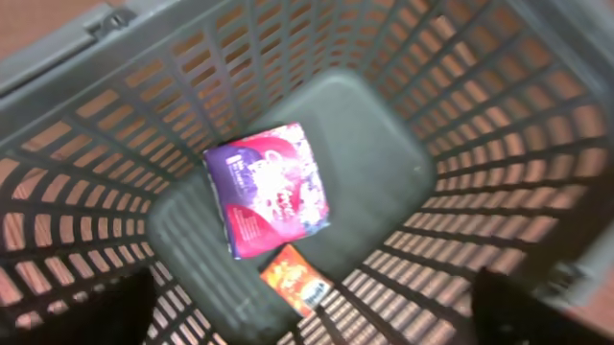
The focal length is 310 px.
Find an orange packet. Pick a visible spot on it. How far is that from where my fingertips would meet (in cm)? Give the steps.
Where the fingertips would meet: at (304, 283), depth ≈ 9.5 cm
Orange packet: at (291, 276), depth ≈ 36.6 cm
Ahead = object depth - fingertip depth = 36.6 - 9.5 = 27.1 cm
Right of the fingertips ≈ -1.9 cm
Down from the fingertips ≈ 8.8 cm
Distance = √(ahead² + right² + down²) = √(27.1² + (-1.9)² + 8.8²) = 28.6 cm
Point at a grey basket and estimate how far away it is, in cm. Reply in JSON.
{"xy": [152, 81], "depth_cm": 22.5}
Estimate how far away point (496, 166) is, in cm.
32.7
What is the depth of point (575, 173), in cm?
23.9
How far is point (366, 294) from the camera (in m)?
0.32
